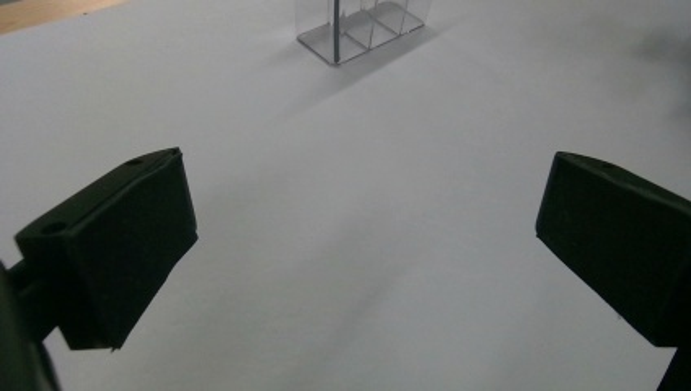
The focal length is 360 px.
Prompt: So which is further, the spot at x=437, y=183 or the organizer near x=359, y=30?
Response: Looks like the organizer near x=359, y=30.

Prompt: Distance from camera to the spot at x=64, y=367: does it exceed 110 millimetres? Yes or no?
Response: yes

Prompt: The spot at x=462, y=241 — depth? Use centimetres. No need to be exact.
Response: Estimated at 22 centimetres.

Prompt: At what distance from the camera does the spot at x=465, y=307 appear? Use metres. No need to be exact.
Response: 0.20 metres from the camera.

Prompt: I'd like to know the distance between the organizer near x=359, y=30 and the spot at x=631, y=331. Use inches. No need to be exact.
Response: It's about 11 inches.

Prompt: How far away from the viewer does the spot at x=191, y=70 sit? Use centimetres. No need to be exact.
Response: Roughly 30 centimetres from the viewpoint.

